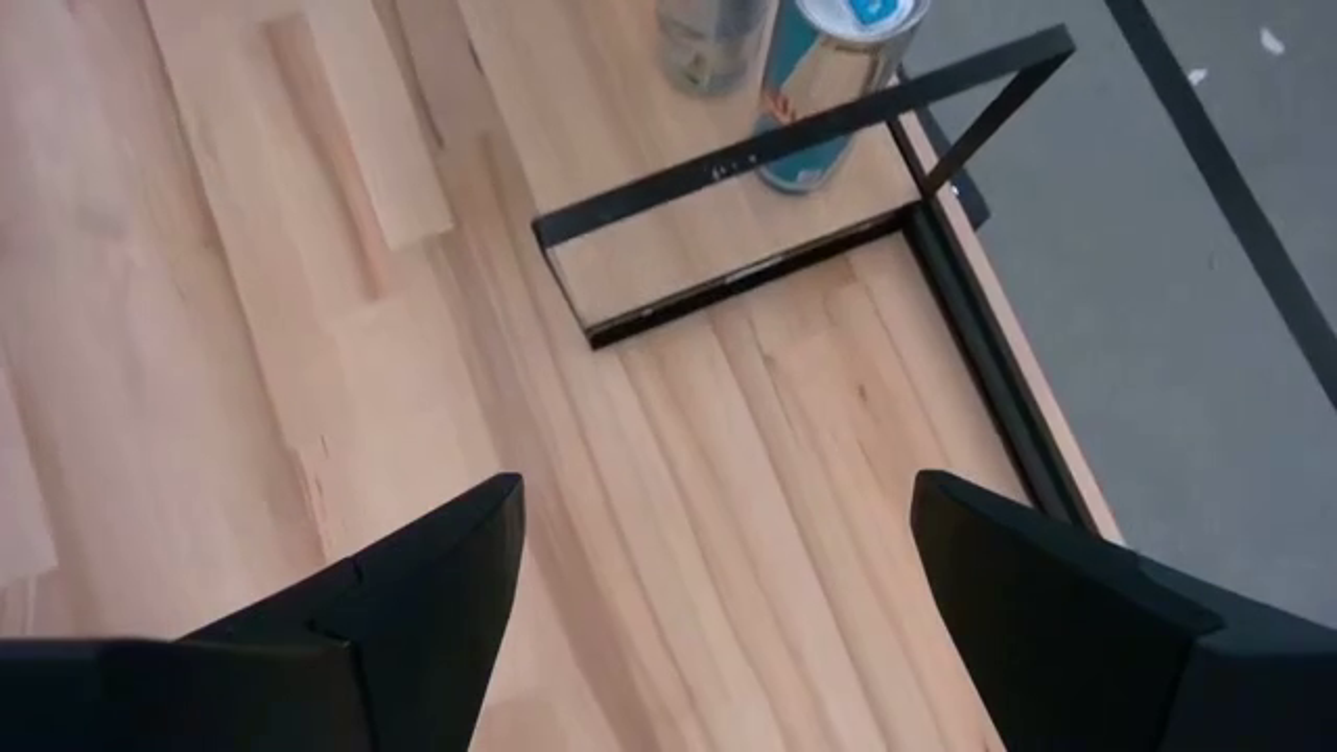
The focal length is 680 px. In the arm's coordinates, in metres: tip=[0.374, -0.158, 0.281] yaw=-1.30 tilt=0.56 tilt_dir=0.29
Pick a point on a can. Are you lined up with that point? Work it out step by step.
Can: pixel (842, 38)
Where the gripper would land: (685, 513)
Gap right in the image ≈ 0.051 m
Gap up in the image ≈ 0.162 m
Image right, in the arm's axes = (cos(yaw), sin(yaw)) = (cos(-1.30), sin(-1.30)) = (0.267, -0.964)
Image up, in the arm's axes = (-sin(yaw), cos(yaw)) = (0.964, 0.267)
Move = gap right * image right + gap up * image up = 0.051 * (0.267, -0.964) + 0.162 * (0.964, 0.267) = (0.170, -0.006) m
New position = tip + move = (0.374, -0.158) + (0.170, -0.006) = (0.544, -0.164) m
Distance to move = sqrt(0.170^2 + (-0.006)^2) = 0.170 m
Lined up (within 0.02 m)? 0.170 >= 0.02, so no
